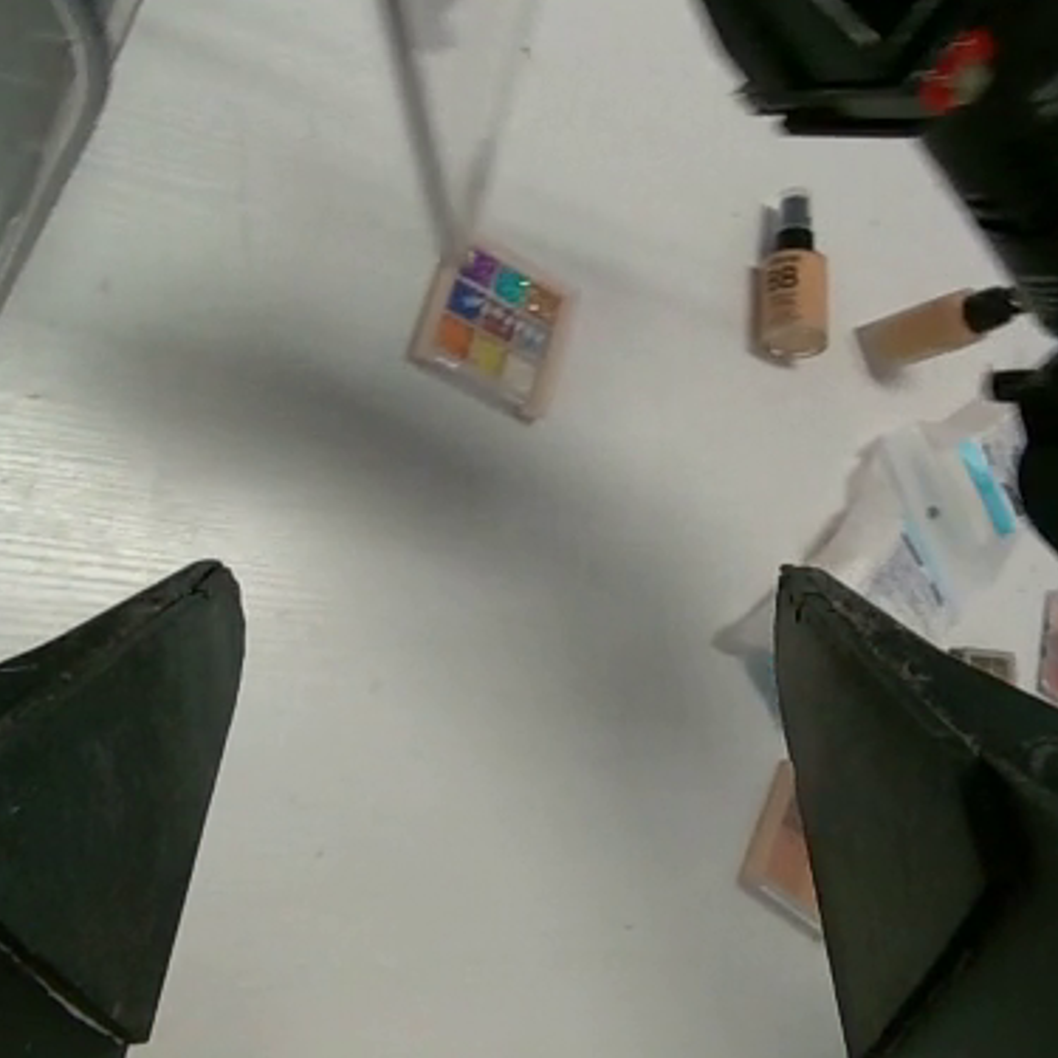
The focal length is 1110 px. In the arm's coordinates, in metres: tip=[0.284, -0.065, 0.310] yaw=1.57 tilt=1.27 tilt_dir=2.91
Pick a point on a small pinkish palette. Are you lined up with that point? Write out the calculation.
Small pinkish palette: pixel (492, 325)
Going straight down, the gripper lands at: (26, 721)
Error right in the picture ~ 0.176 m
Error up in the picture ~ 0.190 m
Picture right, in the arm's axes = (cos(yaw), sin(yaw)) = (cos(1.57), sin(1.57)) = (0.001, 1.000)
Picture up, in the arm's axes = (-sin(yaw), cos(yaw)) = (-1.000, 0.001)
Move = error right * picture right + error up * picture up = 0.176 * (0.001, 1.000) + 0.190 * (-1.000, 0.001) = (-0.190, 0.176) m
New position = tip + move = (0.284, -0.065) + (-0.190, 0.176) = (0.094, 0.111) m
Length of the move = sqrt((-0.190)**2 + 0.176**2) = 0.259 m
Lined up (within 0.02 m)? 0.259 >= 0.02, so no
